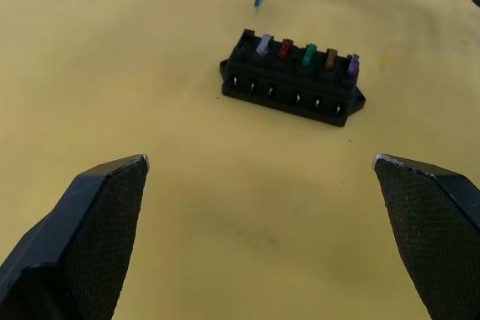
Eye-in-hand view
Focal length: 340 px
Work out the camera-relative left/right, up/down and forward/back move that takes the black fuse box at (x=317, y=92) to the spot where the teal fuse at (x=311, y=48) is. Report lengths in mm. 4 mm to the left, 31 mm up and 1 mm forward
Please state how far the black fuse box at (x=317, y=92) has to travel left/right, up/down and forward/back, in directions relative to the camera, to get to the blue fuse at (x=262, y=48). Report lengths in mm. 37 mm to the left, 32 mm up and 6 mm forward
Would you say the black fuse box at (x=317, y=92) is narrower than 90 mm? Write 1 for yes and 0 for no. 1
